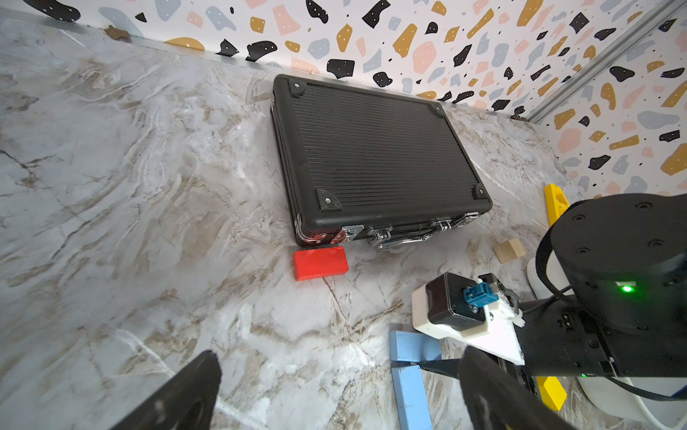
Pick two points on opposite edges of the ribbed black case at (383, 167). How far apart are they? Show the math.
Physical size ≈ 21.7 cm
Endpoints: (368, 89), (398, 244)
Apparent size = √((398 - 368)² + (244 - 89)²) = 158 px
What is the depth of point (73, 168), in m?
0.235
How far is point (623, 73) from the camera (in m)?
0.605
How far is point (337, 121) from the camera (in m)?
0.310
